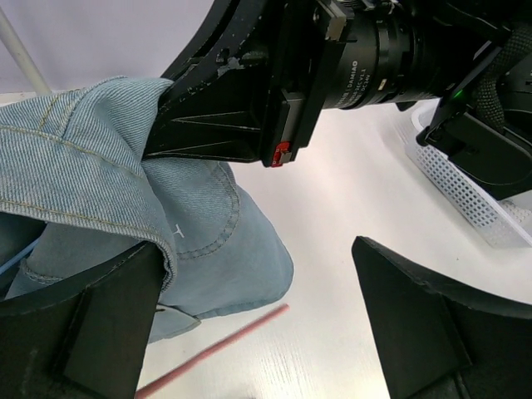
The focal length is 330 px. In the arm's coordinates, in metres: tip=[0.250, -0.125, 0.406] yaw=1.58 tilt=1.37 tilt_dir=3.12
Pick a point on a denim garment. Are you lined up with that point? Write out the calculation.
Denim garment: pixel (75, 174)
Where the gripper would land if lowered straight down: (223, 338)
Gap right in the picture ≈ -0.080 m
Gap up in the picture ≈ 0.017 m
Picture right, in the arm's axes = (cos(yaw), sin(yaw)) = (cos(1.58), sin(1.58)) = (-0.009, 1.000)
Picture up, in the arm's axes = (-sin(yaw), cos(yaw)) = (-1.000, -0.009)
Move = gap right × picture right + gap up × picture up = -0.080 × (-0.009, 1.000) + 0.017 × (-1.000, -0.009) = (-0.016, -0.080) m
Target = tip + move = (0.250, -0.125) + (-0.016, -0.080) = (0.234, -0.205) m
Distance to move = √((-0.016)² + (-0.080)²) = 0.082 m
Lined up (within 0.02 m)? 0.082 ≥ 0.02, so no
